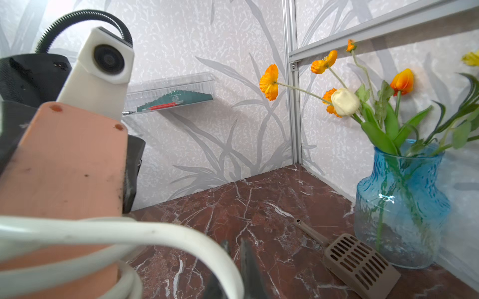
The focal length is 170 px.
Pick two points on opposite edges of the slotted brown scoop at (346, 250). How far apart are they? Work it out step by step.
Physical size: about 8.1 cm
Endpoints: (330, 270), (357, 239)
Size in pixels = sqrt((357 - 330)^2 + (270 - 239)^2) = 41 px
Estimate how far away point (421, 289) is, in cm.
27.1
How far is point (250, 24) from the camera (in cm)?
57.1
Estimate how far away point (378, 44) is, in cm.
34.6
